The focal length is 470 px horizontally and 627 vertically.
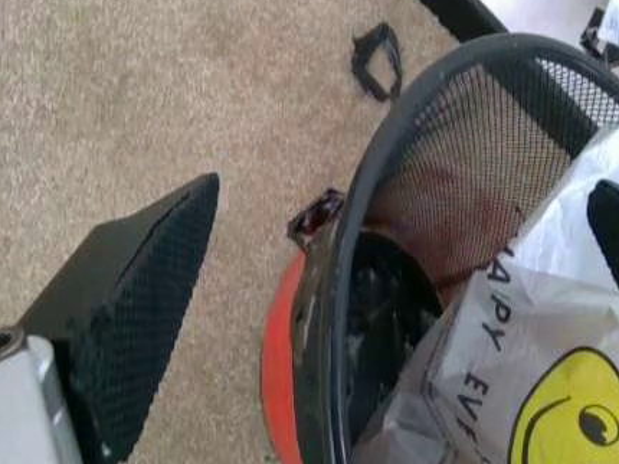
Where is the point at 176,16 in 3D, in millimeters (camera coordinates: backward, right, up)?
(-418, -116, 142)

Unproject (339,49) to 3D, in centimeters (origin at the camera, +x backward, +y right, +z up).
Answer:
(-45.3, 3.0, 13.5)

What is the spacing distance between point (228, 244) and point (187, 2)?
166 mm

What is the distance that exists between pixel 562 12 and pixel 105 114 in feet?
1.373

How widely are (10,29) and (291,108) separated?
0.223 metres

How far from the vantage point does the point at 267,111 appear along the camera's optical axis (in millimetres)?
430

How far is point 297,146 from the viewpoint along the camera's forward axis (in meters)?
0.434

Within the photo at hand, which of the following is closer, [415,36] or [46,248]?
[46,248]

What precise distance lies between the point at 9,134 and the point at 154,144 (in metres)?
0.101

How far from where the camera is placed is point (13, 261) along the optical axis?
1.213 feet

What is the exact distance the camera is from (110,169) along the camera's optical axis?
1.290 feet

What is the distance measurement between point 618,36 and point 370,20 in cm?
22.8

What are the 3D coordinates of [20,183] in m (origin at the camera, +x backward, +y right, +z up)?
(-0.375, -0.215, 0.028)

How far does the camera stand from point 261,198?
0.421 meters

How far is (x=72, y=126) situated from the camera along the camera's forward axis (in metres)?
0.388

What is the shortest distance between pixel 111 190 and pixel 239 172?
10.1cm

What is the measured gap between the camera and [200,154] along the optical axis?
41.2 cm

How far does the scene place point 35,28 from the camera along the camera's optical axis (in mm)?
387

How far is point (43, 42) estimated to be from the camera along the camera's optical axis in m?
0.388
